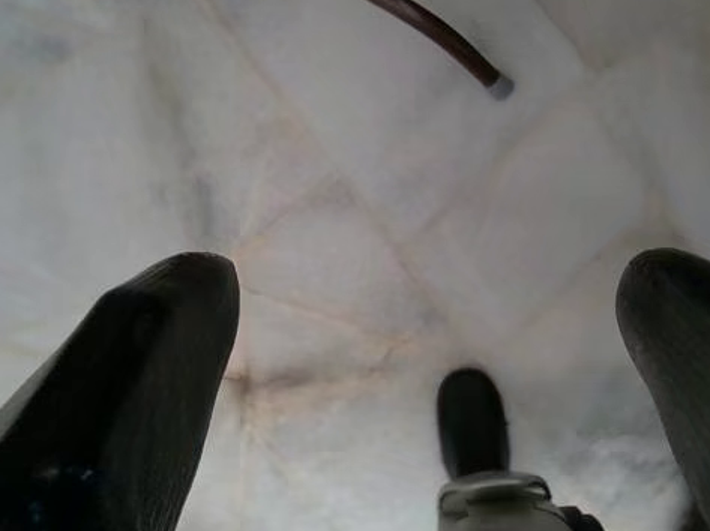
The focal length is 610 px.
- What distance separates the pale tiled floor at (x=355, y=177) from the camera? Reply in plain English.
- That's 67.2cm.
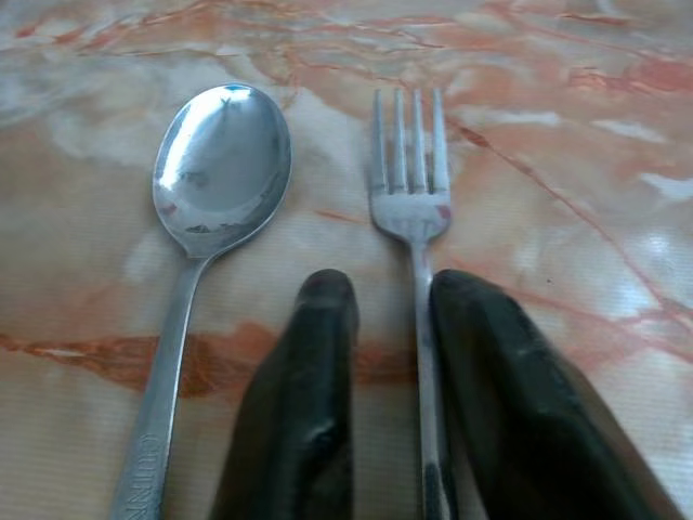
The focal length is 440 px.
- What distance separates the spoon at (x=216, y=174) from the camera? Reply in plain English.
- That's 11.5cm.
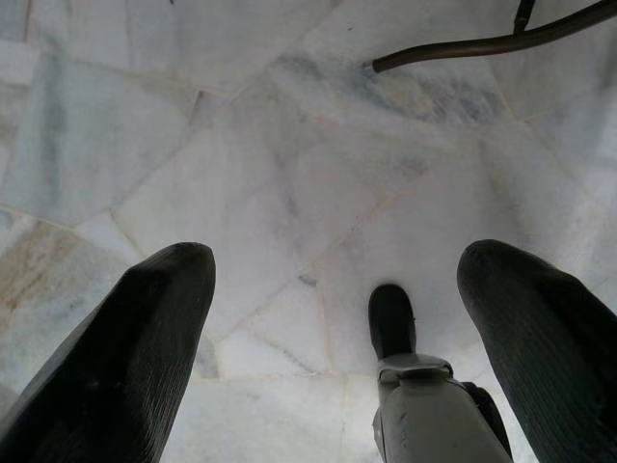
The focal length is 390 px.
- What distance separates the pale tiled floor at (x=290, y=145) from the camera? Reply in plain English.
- That's 67.9cm.
